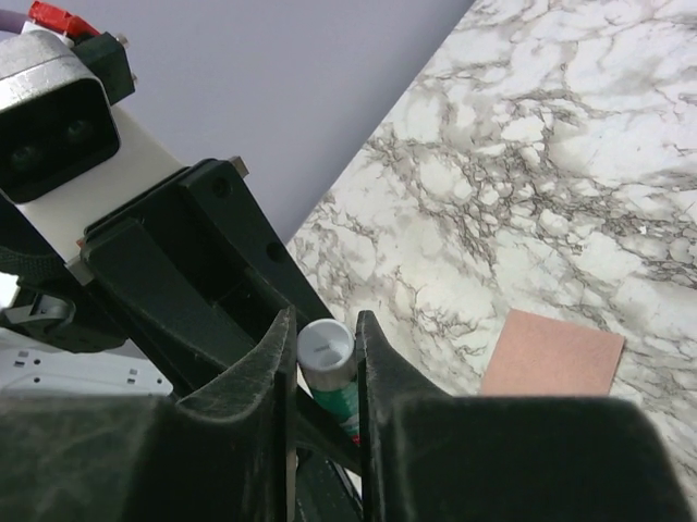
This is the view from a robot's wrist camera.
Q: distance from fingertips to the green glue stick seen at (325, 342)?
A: 16 millimeters
